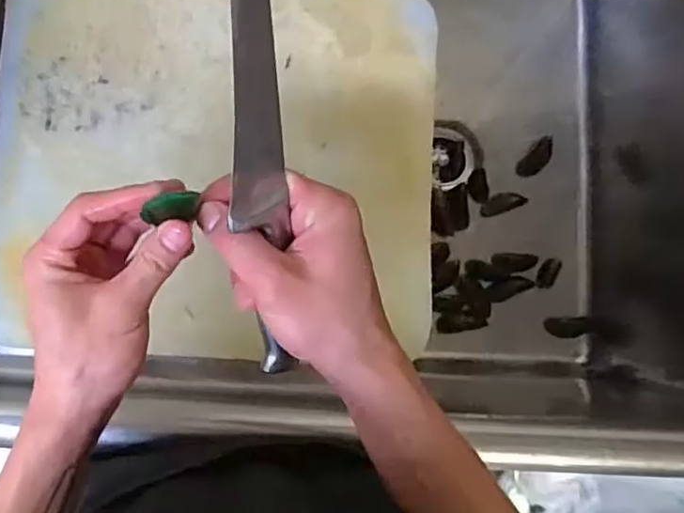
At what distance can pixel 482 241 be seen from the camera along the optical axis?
1001mm

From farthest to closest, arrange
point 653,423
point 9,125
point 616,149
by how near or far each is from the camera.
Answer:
1. point 616,149
2. point 653,423
3. point 9,125

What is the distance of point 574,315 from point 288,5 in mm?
659

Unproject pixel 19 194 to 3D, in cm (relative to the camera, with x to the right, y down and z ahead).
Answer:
(-27.9, -5.3, 47.7)

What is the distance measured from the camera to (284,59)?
537 mm

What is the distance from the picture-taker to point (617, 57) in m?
0.967

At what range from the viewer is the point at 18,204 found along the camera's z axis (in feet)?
1.566

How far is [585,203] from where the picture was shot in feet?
3.168

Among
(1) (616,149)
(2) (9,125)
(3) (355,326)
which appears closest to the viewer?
(3) (355,326)

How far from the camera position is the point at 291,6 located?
0.535 metres

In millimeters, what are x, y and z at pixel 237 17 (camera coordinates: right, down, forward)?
(-48, -110, 262)

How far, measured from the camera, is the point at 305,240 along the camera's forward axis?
32.5 centimetres

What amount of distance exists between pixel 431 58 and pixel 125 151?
0.292 m

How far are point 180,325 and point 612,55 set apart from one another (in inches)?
31.59

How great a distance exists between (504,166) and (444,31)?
0.239 metres

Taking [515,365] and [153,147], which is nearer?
[153,147]

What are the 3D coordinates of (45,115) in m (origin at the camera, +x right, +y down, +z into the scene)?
(-0.260, -0.124, 0.484)

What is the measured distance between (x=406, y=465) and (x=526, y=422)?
0.707 meters

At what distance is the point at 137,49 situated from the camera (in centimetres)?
51.0

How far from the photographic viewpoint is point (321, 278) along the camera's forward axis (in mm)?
318

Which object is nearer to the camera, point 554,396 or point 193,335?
point 193,335

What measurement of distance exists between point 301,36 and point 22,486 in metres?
0.422
